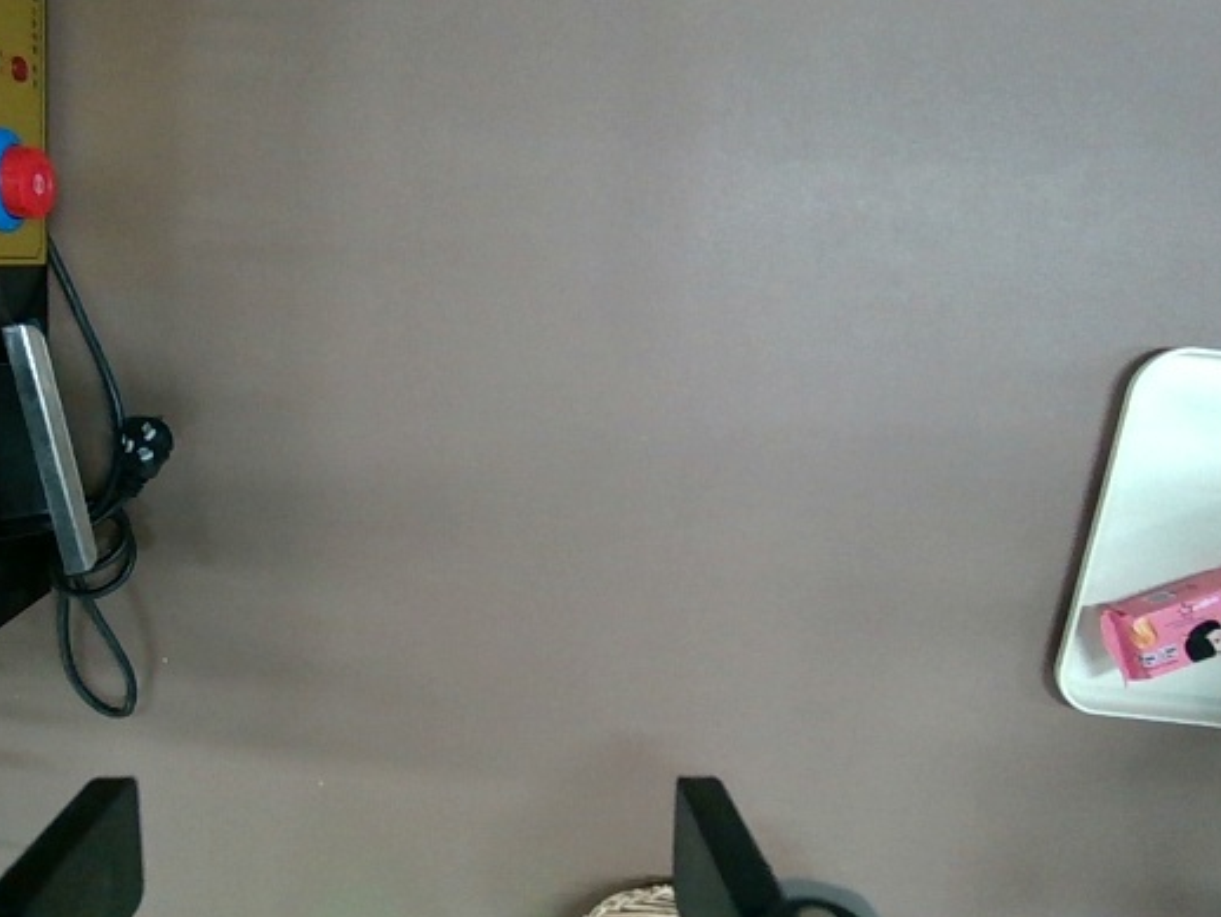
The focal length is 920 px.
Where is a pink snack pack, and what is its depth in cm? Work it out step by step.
Location: (1175, 625)
Opposite edges: (1170, 584), (1196, 660)
Size in pixels = √((1196 − 1170)² + (660 − 584)²) = 80 px
Real size ≈ 4.9 cm
Depth = focal length × real size / size in pixels = 920 × 4.9 / 80 = 56.4 cm
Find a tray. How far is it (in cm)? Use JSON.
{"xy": [1158, 548], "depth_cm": 61.5}
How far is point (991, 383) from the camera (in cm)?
59.8
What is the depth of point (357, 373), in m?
0.608
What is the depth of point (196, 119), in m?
0.579
